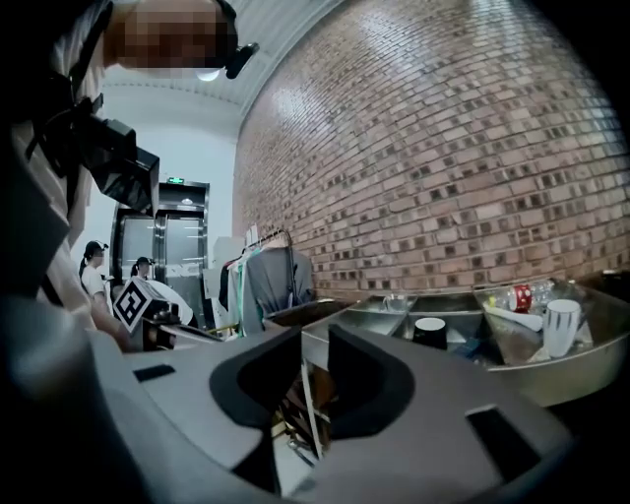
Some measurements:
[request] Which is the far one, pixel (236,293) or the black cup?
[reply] pixel (236,293)
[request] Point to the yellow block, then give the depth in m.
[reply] not found
